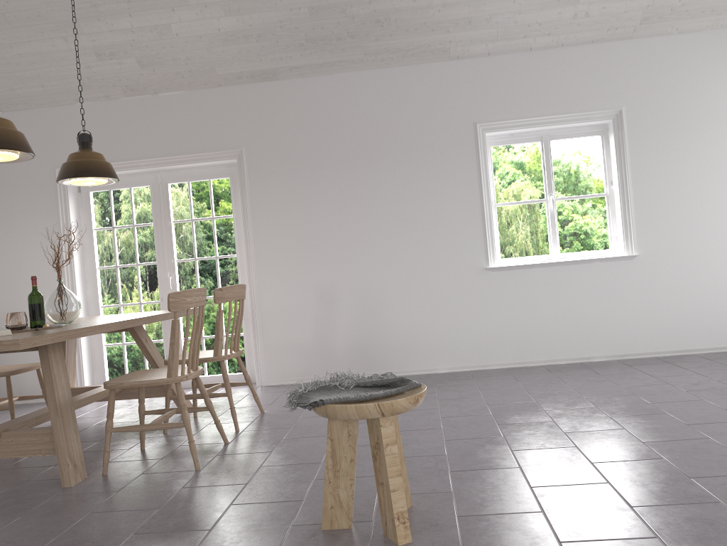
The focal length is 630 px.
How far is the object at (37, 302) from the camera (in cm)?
361.0
